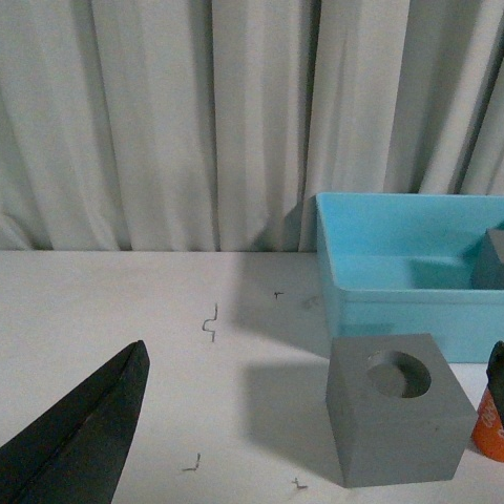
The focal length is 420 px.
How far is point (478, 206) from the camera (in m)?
0.594
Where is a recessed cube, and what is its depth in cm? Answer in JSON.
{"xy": [393, 421], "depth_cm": 29.0}
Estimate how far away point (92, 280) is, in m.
0.577
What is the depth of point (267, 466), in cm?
34.9
